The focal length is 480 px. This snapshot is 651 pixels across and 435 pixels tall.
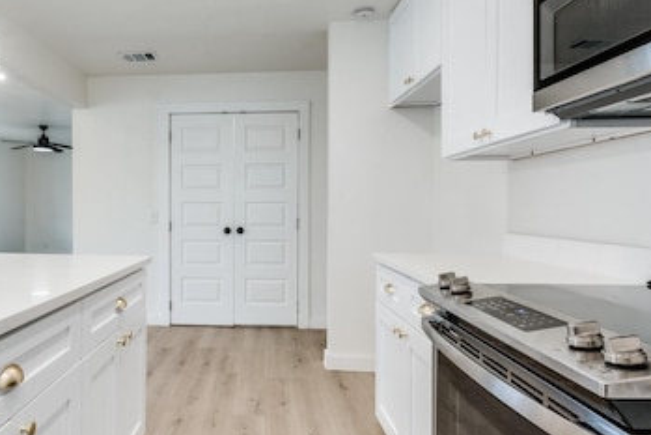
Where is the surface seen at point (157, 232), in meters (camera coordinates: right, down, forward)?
(-1.68, 0.15, 4.55)

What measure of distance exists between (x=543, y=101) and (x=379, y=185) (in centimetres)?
212

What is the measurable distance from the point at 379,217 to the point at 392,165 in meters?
0.38

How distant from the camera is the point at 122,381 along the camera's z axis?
67.2 inches

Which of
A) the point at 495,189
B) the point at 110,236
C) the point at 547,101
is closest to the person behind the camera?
the point at 547,101

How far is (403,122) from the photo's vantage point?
11.7 feet

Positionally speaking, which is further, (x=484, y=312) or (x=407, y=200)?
(x=407, y=200)

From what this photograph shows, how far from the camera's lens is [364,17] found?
11.3ft

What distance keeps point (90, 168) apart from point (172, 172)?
0.86 metres

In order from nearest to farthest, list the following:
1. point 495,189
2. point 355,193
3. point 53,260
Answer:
point 53,260
point 495,189
point 355,193

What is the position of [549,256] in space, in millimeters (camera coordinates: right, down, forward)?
(839, 151, 2110)

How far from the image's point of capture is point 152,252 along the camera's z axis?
4.58 metres

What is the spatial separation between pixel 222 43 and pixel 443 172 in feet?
6.36

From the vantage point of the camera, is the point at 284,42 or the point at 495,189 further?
the point at 284,42

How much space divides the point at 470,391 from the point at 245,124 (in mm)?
3745

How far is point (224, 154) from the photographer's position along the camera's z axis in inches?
181

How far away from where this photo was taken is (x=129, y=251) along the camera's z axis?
459 centimetres

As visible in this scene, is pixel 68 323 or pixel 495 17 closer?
pixel 68 323

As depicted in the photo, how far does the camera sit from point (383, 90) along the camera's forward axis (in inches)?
139

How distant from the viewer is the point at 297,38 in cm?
376

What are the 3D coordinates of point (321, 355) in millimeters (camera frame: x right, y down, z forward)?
(-67, 1072, 3845)

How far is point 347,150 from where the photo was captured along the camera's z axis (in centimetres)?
353

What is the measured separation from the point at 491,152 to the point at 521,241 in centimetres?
42
